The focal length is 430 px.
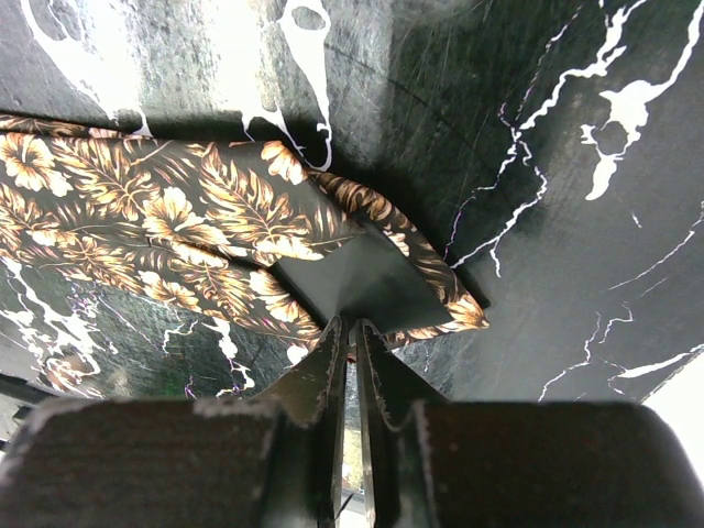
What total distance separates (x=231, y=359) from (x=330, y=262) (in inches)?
3.68

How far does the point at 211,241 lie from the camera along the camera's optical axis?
0.130 metres

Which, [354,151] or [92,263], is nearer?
[354,151]

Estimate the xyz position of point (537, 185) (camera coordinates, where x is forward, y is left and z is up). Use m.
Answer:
(0.099, -0.042, 0.019)

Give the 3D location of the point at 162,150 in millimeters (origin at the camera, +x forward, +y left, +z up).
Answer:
(112, 51, 31)

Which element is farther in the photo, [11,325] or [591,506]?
[11,325]

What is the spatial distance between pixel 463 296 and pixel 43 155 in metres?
0.129

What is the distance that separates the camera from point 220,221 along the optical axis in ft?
0.396

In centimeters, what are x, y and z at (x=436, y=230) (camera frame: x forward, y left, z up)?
(11.6, -2.1, 1.0)

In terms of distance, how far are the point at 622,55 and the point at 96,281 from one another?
0.184m

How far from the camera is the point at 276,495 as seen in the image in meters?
0.035

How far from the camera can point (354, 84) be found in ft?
0.313

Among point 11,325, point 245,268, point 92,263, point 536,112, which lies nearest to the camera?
point 536,112

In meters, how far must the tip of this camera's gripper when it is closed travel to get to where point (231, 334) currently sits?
0.060

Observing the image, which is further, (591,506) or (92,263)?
(92,263)

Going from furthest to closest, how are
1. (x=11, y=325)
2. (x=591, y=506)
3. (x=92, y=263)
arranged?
1. (x=11, y=325)
2. (x=92, y=263)
3. (x=591, y=506)

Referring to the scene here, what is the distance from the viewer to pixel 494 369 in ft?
0.488

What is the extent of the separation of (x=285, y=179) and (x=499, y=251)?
0.193 feet

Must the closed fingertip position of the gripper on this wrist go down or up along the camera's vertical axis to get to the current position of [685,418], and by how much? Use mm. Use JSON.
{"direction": "down", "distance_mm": 30}

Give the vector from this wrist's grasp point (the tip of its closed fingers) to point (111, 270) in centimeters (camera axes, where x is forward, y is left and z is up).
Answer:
(1.1, 9.0, 1.9)

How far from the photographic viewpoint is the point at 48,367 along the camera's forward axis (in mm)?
267

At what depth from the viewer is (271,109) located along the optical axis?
105 mm

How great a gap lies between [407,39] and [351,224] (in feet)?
0.143

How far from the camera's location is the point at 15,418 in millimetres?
327

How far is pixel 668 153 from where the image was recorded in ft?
0.286

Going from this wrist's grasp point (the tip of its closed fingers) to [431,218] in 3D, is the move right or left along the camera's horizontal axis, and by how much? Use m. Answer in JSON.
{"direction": "right", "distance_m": 0.022}
